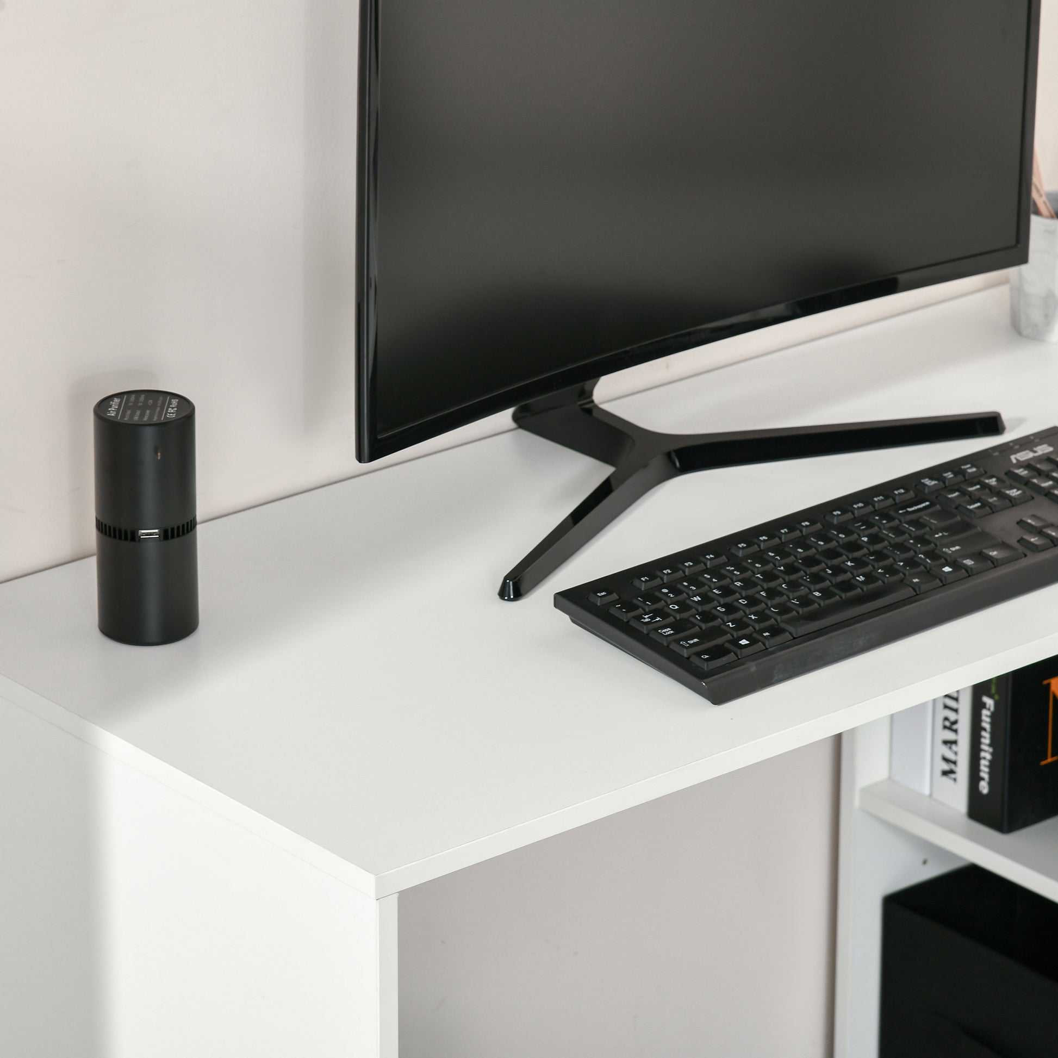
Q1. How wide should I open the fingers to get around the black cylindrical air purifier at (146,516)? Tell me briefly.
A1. I'd say 0.07 meters.

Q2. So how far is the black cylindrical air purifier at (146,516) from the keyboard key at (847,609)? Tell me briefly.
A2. It comes to 0.47 meters.

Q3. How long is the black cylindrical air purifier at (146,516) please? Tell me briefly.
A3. About 0.17 meters.

